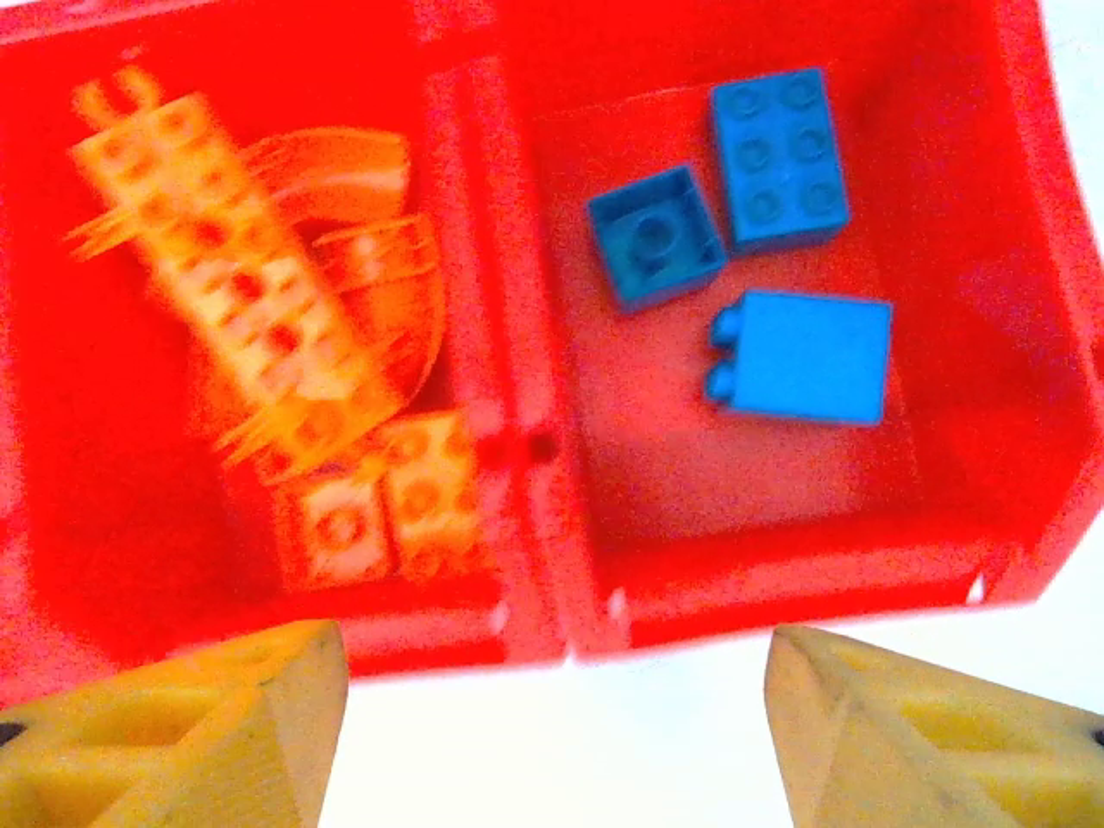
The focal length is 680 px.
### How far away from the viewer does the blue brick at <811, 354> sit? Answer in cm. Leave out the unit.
17.6

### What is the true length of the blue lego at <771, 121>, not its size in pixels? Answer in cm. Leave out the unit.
4.9

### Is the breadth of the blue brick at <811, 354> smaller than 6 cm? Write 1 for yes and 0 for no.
1

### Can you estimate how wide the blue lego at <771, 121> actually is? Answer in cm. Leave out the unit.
3.2

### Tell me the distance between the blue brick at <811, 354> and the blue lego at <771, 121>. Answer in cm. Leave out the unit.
7.2

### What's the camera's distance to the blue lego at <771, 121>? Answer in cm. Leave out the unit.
19.5

